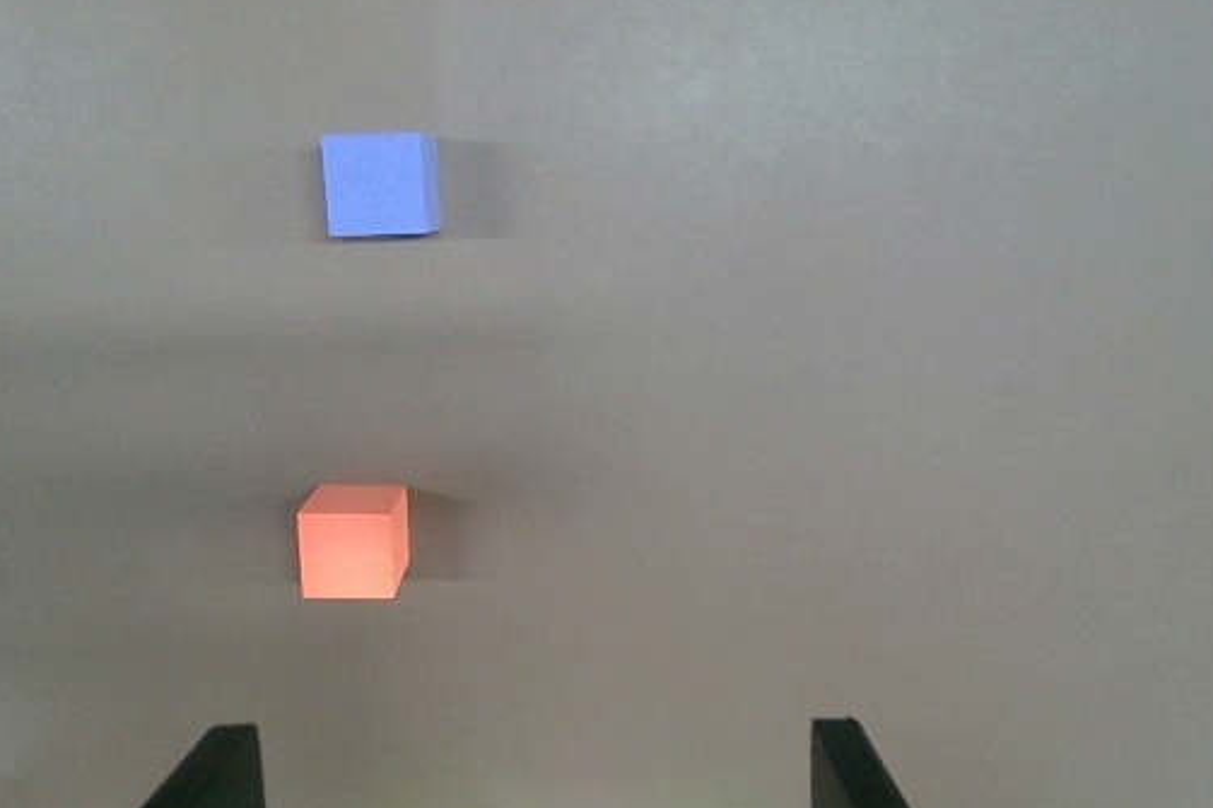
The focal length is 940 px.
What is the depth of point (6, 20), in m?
0.599
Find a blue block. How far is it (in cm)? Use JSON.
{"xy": [382, 174], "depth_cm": 55.9}
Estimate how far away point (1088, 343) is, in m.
0.643
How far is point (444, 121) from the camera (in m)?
0.612
